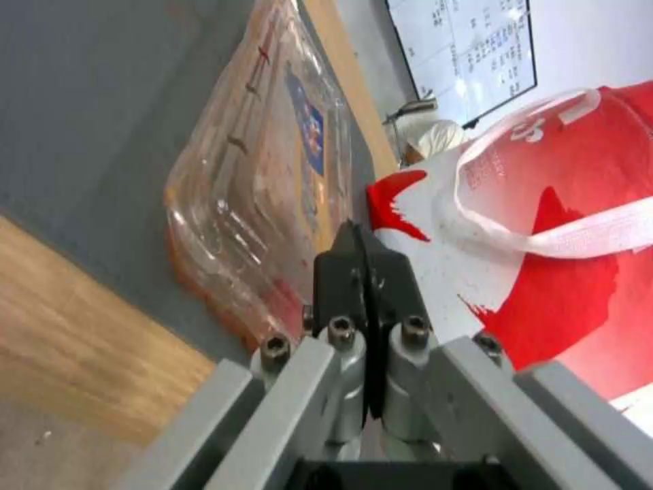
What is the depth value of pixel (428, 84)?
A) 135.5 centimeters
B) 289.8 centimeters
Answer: B
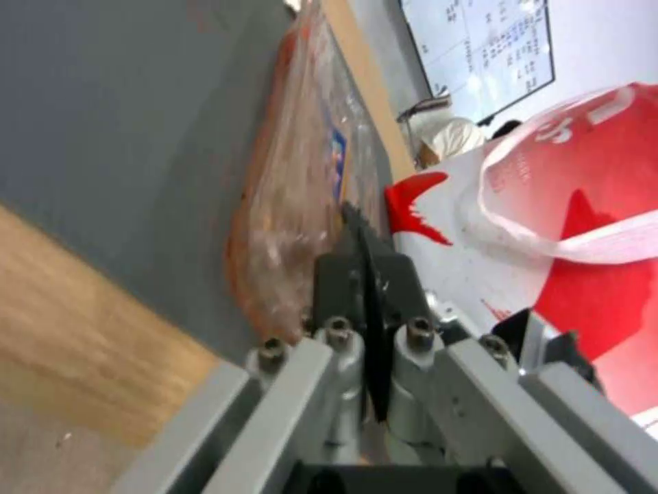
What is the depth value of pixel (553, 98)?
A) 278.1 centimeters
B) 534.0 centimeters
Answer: A
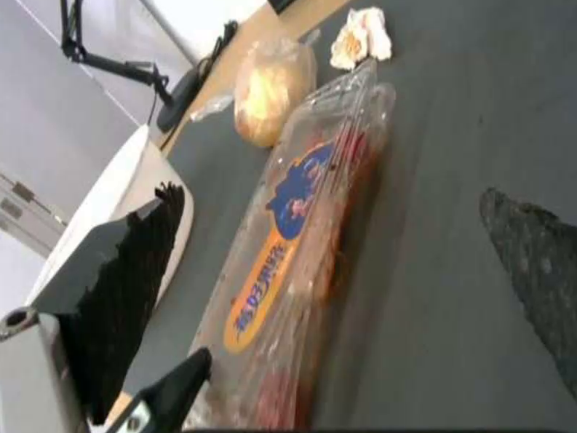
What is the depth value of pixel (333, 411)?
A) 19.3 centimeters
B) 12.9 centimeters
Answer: A
